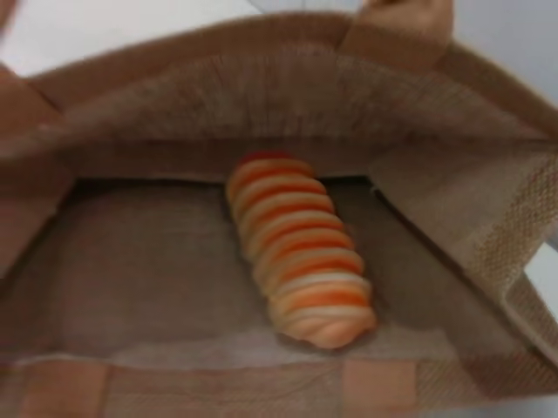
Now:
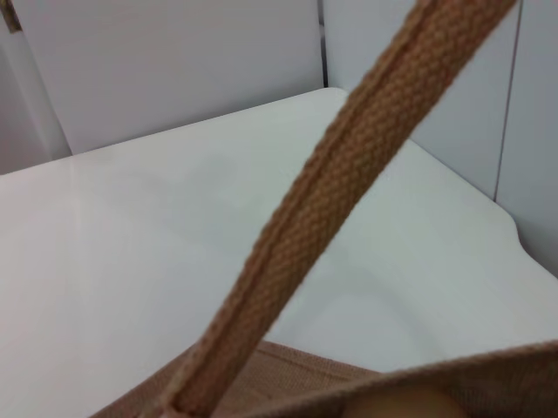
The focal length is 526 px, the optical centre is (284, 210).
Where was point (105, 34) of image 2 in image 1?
out of view
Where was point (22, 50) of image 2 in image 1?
out of view
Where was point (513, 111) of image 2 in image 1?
out of view
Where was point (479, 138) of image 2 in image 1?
out of view
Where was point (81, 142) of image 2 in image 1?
out of view
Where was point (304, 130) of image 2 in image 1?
out of view
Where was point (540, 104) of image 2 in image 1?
out of view
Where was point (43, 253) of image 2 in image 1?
out of view
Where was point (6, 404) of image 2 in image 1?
out of view
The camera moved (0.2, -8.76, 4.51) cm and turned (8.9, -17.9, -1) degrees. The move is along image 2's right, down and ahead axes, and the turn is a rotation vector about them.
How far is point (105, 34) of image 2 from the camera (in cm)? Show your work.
Match in image 1: out of view, so can't triangulate
Depth by eye ≈ 67.9 cm
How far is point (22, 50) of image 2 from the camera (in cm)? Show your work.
Match in image 1: out of view, so can't triangulate
Depth by eye ≈ 64.8 cm
